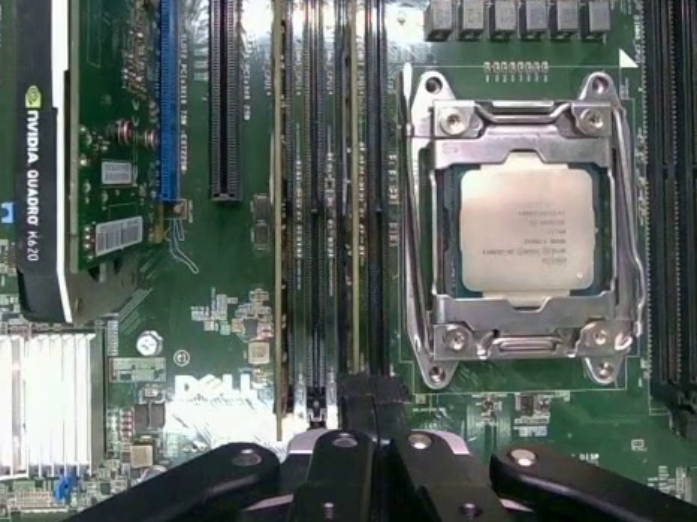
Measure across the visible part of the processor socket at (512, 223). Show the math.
True size: about 7.6 cm
Endpoints: (401, 227), (634, 220)
Size in pixels = sqrt((634 - 401)^2 + (227 - 220)^2) = 233 px
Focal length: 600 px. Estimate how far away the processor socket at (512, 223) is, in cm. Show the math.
Depth = focal length * true size / size in pixels = 600 * 7.6 / 233 = 19.6 cm
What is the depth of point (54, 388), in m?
0.181
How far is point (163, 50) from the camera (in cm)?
18.4
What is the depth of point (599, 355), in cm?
19.0
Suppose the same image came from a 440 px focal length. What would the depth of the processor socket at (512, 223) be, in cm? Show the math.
Depth = focal length * true size / size in pixels = 440 * 7.6 / 233 = 14.4 cm
